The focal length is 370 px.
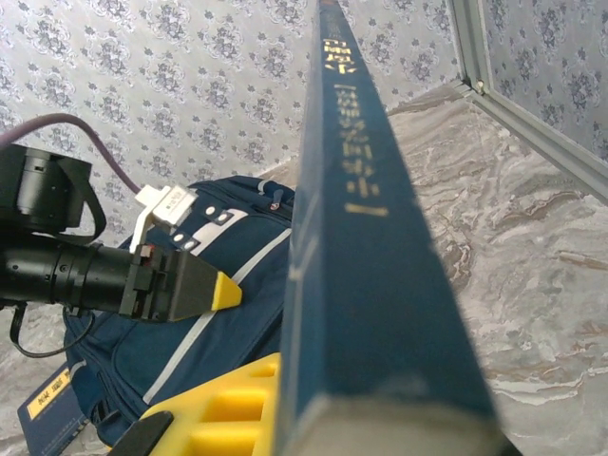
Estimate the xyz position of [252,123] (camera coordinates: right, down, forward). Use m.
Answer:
(-0.100, -0.196, 0.696)

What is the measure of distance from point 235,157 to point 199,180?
0.291 ft

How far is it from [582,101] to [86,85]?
2.415 feet

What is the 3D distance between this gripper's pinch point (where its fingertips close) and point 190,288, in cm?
24.2

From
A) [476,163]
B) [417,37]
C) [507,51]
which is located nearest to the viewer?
[476,163]

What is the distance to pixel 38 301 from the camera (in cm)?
29.9

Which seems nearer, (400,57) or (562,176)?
(562,176)

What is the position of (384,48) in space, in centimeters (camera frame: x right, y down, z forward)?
(13.7, -31.3, 64.2)

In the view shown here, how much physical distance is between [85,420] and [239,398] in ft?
1.73

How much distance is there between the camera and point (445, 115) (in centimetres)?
59.5

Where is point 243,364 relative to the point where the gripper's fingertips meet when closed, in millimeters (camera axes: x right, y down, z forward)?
(-56, 85, 234)

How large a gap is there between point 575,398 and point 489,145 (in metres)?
0.33

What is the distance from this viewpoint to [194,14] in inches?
22.73

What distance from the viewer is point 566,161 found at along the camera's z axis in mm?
425

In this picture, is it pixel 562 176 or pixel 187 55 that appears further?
pixel 187 55

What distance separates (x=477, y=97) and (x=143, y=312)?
576mm

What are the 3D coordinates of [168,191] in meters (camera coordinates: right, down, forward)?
(-0.129, -0.035, 0.349)

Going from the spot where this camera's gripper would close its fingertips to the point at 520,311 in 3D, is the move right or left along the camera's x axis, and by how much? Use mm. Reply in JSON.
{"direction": "right", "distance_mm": 194}

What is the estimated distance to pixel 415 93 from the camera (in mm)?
697

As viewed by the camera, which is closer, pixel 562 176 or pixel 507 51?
pixel 562 176

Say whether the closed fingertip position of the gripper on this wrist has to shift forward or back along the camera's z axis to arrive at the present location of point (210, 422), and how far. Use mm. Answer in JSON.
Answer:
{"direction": "back", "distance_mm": 31}

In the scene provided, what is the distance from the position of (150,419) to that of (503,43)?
2.235ft

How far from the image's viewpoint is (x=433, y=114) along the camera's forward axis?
611 millimetres

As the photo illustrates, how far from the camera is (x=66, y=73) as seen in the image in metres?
0.61

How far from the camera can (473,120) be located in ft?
1.82

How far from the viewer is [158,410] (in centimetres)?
6.5

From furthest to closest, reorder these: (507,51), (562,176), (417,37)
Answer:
1. (417,37)
2. (507,51)
3. (562,176)
